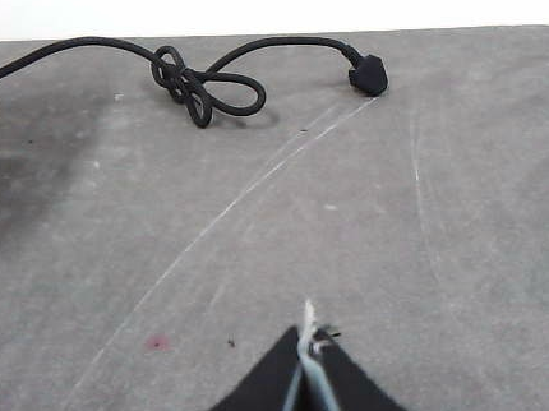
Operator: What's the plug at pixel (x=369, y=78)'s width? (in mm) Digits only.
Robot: 35
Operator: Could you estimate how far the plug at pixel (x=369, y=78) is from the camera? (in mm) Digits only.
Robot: 538
